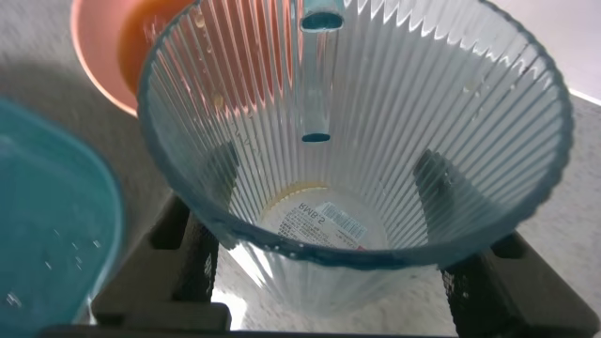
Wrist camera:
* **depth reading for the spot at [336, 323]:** 28 centimetres.
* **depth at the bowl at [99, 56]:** 22 centimetres.
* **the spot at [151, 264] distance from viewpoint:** 7 centimetres.
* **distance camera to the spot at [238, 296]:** 27 centimetres.
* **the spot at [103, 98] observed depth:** 28 centimetres.
